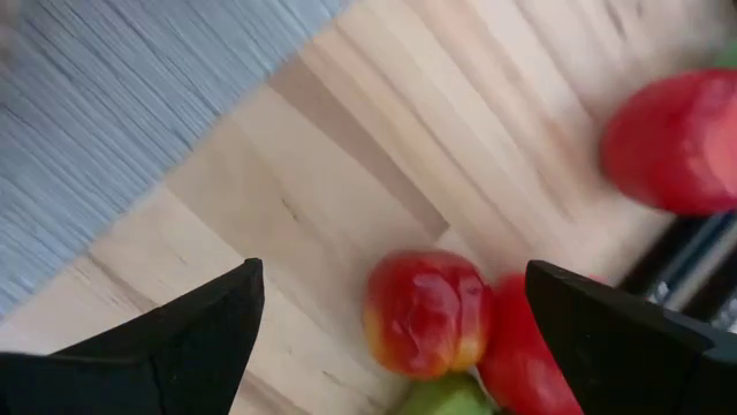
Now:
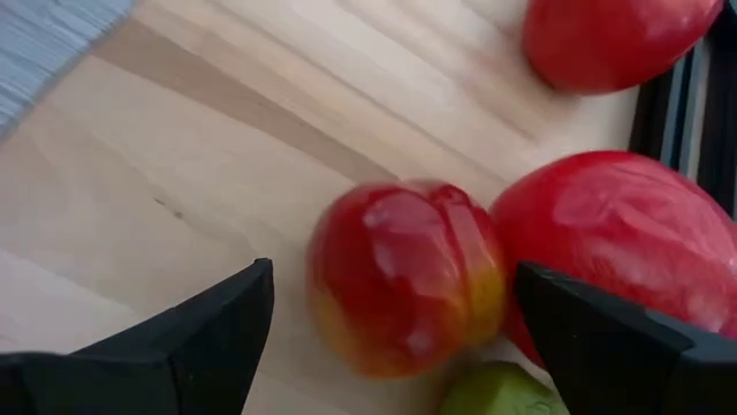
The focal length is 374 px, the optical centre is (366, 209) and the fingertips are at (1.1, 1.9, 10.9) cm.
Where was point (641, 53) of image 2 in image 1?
[682, 197]
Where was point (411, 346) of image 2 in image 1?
[412, 364]
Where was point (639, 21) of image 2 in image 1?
[688, 171]
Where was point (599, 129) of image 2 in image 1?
[632, 224]
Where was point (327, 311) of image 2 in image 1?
[371, 323]
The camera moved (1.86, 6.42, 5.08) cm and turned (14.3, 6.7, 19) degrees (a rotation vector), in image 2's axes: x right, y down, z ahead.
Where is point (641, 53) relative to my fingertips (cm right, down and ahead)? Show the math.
In image 1: (682, 197)
Lens distortion: small
With the camera's turn undone = (682, 197) rotated by (-14.3, -6.7, -19) degrees = (607, 200)
Disparity in y = 200 - 53 = 147 px
Pixels from centre = 200 - 209 = -9 px
Depth = (focal length × move down - pixels from centre × move ahead) / disparity = (374 × 6.42 - (-9) × 5.08) / 147 = (2401.08 - (-45.72)) / 147 = 2446.8 / 147 = 16.6 cm
Right of the camera ≈ 12.4 cm
Down from the camera ≈ -7.1 cm
Offset = (right, down, depth) - fingertips = (12.4, -7.1, 16.6) - (1.1, 1.9, 10.9) = (11.3, -9.0, 5.7) cm
Would closing now pinch that exact spot? no
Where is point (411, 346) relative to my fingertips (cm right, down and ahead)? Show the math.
In image 1: (412, 364)
Lens distortion: small
With the camera's turn undone = (412, 364) rotated by (-14.3, -6.7, -19) degrees = (443, 462)
Disparity in y = 462 - 346 = 116 px
Pixels from centre = 462 - 209 = 253 px
Depth = (focal length × move down - pixels from centre × move ahead) / disparity = (374 × 6.42 - 253 × 5.08) / 116 = (2401.08 - 1285.24) / 116 = 1115.84 / 116 = 9.6 cm
Right of the camera = (x - centre x) × depth / focal length = (411 - 366) × 9.6 / 374 = 1.2 cm
Down from the camera = (y - centre y) × depth / focal length = (346 - 209) × 9.6 / 374 = 3.5 cm
Offset = (right, down, depth) - fingertips = (1.2, 3.5, 9.6) - (1.1, 1.9, 10.9) = (0.1, 1.6, -1.3) cm
Would closing now pinch that exact spot? maybe
